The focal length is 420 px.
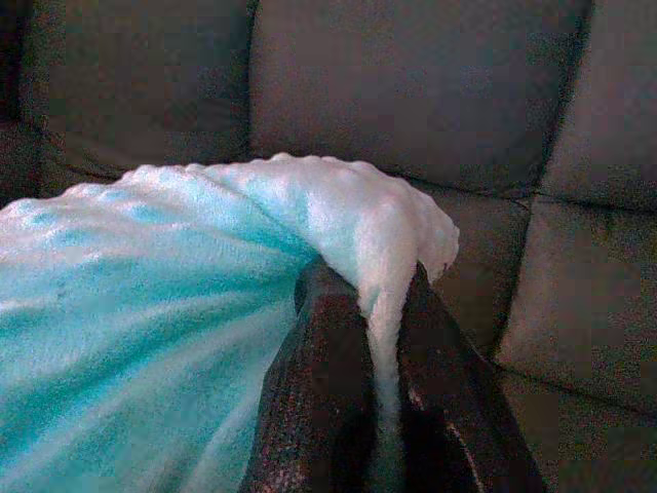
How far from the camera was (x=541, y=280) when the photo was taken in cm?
57.6

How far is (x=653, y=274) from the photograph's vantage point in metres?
0.518

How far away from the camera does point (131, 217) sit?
0.119 metres

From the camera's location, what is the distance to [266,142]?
2.424ft

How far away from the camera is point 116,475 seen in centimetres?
7.2

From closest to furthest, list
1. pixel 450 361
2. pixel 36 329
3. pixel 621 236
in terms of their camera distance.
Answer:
pixel 450 361
pixel 36 329
pixel 621 236

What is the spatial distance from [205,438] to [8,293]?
2.18 inches

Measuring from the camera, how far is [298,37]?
64.6 centimetres

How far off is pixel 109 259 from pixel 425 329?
0.250 ft

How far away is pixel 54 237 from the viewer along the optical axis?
109mm

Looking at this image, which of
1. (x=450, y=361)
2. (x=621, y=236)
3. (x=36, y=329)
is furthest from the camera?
(x=621, y=236)

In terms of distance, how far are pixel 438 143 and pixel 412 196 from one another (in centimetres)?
53.2

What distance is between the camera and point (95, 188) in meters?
0.143

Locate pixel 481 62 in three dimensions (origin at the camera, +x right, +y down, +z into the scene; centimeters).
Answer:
(20.7, -24.5, 55.9)

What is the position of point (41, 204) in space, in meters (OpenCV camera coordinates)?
(-0.094, -0.012, 0.134)

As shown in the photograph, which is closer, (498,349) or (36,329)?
(36,329)

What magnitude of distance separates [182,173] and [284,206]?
0.046 meters

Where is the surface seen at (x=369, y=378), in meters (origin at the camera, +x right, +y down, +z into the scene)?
(0.006, 0.020, 0.061)

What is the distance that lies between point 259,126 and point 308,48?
0.525ft

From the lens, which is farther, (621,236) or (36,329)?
(621,236)

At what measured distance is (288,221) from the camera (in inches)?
4.08

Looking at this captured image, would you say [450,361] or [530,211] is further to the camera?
[530,211]

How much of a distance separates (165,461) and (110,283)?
0.042 meters
